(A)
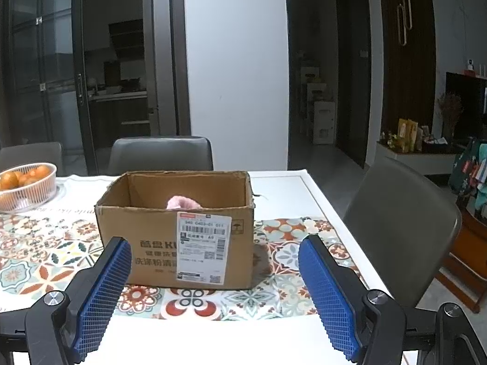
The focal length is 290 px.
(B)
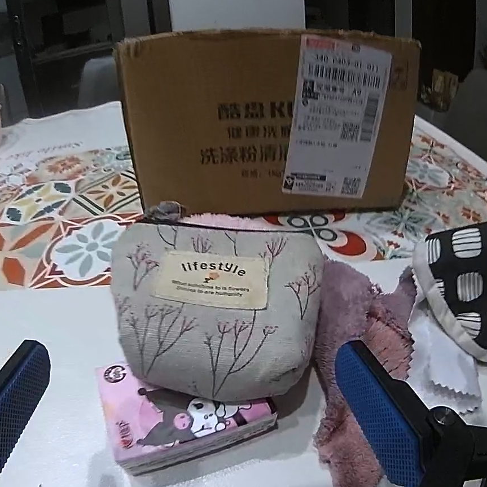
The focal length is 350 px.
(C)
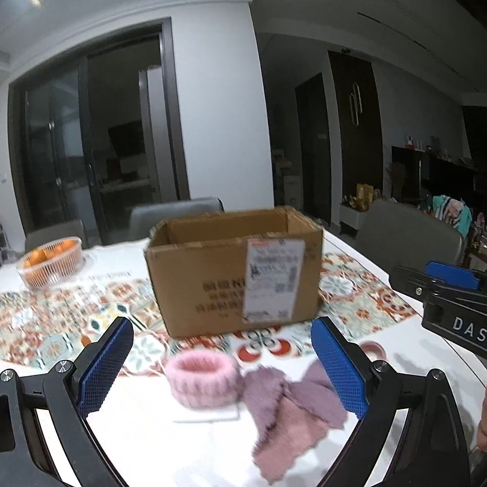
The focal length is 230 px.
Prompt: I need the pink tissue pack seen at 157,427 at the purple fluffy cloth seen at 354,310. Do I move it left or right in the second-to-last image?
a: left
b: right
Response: b

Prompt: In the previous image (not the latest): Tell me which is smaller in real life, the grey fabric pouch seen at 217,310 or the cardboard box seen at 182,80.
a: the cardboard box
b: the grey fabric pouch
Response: b

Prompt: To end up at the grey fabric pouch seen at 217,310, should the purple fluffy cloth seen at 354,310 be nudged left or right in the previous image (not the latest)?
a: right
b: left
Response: b

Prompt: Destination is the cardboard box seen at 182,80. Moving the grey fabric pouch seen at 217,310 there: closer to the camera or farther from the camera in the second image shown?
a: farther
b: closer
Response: a

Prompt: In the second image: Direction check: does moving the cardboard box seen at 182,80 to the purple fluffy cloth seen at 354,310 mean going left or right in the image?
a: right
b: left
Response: a

